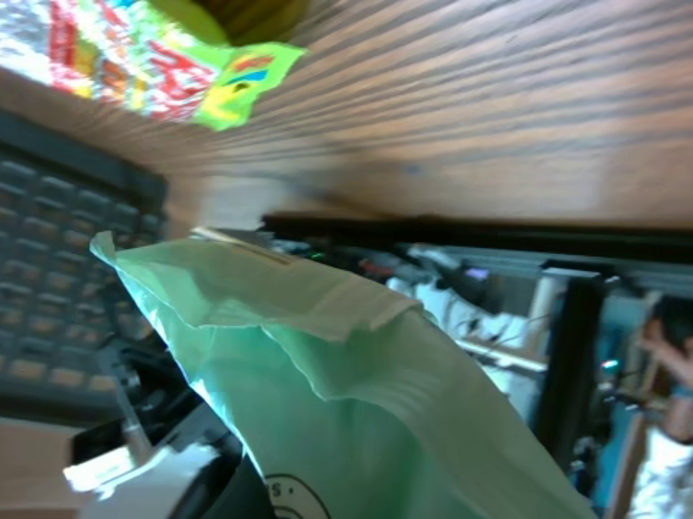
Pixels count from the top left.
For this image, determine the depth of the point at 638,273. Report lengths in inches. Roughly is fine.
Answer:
~10 in
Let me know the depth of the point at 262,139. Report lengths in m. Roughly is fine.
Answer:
~0.30 m
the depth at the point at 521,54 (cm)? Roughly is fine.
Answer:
~14 cm
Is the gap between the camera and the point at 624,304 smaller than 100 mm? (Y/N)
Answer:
N
